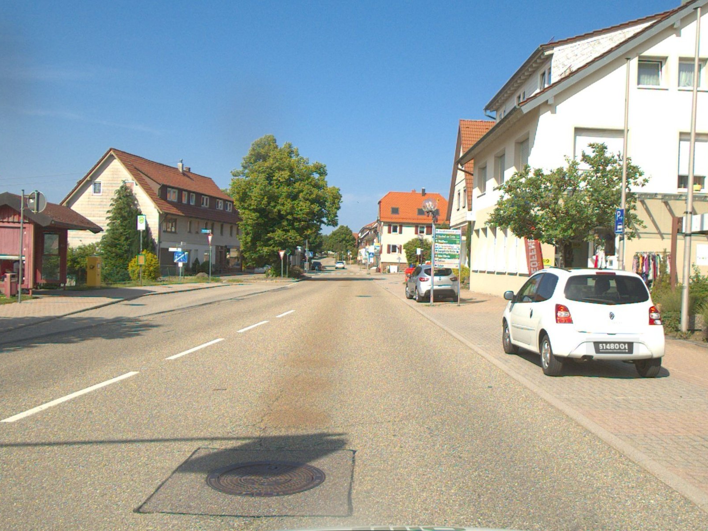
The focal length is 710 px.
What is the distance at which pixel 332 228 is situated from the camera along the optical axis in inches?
2565

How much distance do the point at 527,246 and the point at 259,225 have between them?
41.8m

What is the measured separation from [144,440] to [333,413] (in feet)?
6.67

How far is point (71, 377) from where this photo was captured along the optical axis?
9.91 m

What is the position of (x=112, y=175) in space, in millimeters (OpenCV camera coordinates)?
(-22099, -7915, 65980)

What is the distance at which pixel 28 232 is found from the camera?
2363 centimetres

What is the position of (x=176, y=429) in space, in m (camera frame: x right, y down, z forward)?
(-1.69, 1.48, 6.86)

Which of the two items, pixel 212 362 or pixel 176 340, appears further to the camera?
pixel 176 340

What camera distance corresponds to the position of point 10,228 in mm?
23587

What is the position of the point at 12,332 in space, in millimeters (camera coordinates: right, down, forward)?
(-7461, 1401, 15783)

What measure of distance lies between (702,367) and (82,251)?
6119cm

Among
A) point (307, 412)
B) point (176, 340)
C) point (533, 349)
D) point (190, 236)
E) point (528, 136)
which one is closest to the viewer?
point (307, 412)

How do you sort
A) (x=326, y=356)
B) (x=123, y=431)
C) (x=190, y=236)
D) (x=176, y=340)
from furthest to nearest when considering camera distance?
(x=190, y=236) > (x=176, y=340) > (x=326, y=356) > (x=123, y=431)

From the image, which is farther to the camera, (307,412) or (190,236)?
(190,236)

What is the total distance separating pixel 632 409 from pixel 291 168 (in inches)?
2209

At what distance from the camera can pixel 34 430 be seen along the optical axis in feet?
22.4

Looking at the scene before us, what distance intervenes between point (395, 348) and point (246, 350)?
8.98 ft

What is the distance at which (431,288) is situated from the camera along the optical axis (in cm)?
2800

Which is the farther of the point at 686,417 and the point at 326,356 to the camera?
the point at 326,356

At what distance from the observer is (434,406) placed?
784 centimetres

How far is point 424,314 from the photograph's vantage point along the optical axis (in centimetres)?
2192

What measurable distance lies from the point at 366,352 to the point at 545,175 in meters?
10.1

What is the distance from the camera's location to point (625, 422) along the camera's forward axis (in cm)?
704
